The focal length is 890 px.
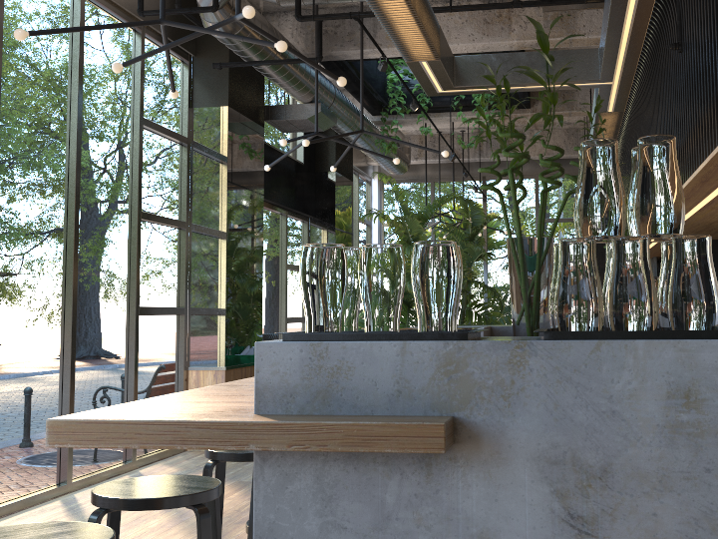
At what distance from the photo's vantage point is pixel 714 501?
65.6 inches

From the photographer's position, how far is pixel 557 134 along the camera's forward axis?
49.6ft

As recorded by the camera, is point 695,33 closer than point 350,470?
No

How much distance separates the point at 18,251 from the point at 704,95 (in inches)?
177

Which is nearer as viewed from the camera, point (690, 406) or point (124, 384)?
point (690, 406)

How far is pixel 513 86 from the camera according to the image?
13.3 feet

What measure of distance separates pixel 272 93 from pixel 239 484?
18.7 ft

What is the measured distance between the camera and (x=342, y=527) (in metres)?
1.83

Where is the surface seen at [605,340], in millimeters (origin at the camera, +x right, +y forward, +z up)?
(489, 1730, -141)

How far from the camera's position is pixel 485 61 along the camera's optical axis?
4.06 metres

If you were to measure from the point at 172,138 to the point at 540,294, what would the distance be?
549 centimetres

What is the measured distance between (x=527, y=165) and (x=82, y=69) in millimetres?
10547

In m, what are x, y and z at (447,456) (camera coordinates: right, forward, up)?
(0.18, 1.79, -0.38)

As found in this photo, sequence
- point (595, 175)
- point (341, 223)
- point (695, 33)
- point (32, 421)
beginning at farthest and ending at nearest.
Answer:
point (341, 223) → point (32, 421) → point (695, 33) → point (595, 175)

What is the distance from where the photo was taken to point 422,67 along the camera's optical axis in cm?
413

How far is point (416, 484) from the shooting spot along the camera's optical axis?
180cm

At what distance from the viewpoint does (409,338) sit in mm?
1837

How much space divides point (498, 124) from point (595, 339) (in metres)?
2.33

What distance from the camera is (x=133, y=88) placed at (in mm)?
7689

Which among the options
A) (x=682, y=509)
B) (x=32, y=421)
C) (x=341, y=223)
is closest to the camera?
(x=682, y=509)

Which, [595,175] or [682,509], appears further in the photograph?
[595,175]

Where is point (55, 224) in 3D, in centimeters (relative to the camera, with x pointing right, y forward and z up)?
(-218, 656, 33)

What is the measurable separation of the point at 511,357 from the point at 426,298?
0.22 meters
